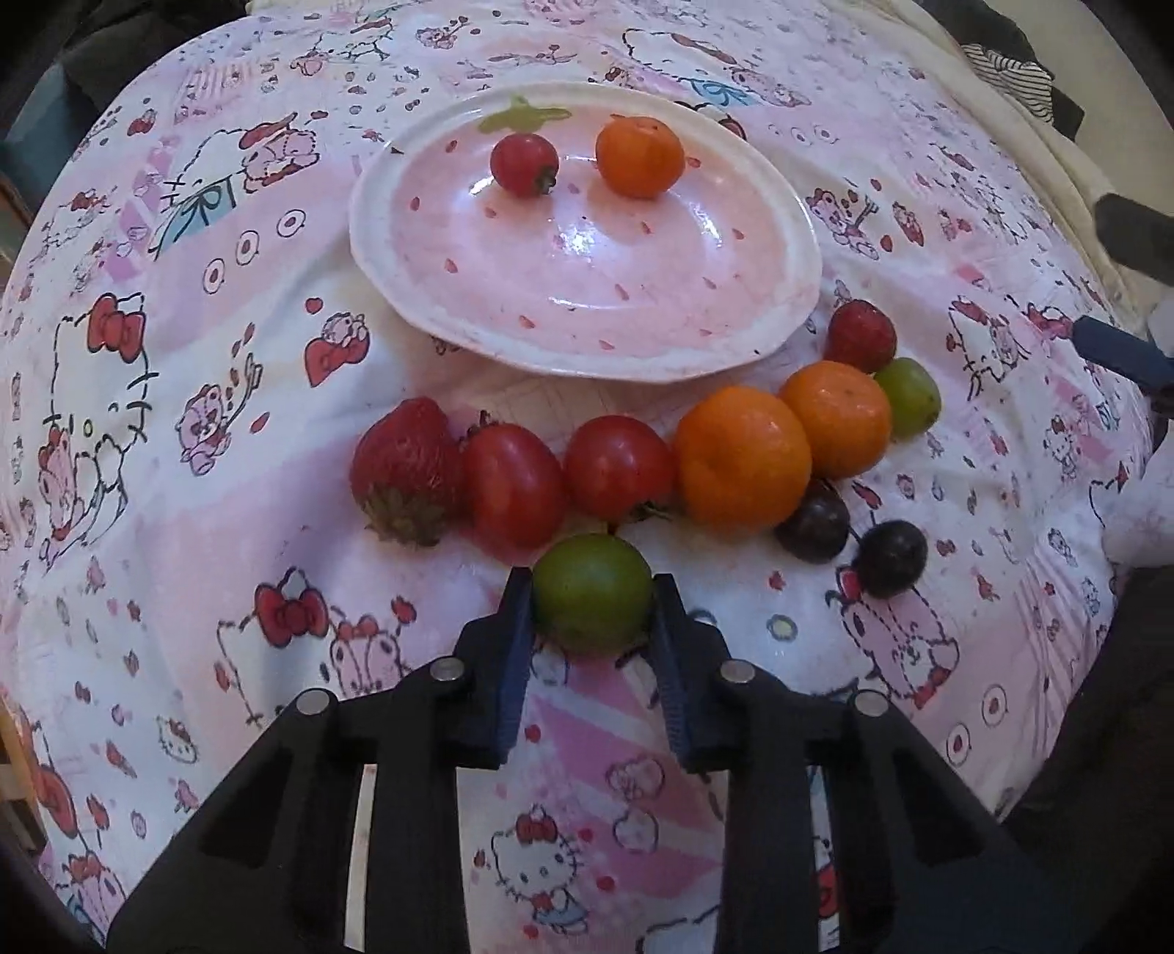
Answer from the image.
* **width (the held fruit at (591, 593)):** 3.0 cm.
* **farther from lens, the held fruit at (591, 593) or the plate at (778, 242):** The plate.
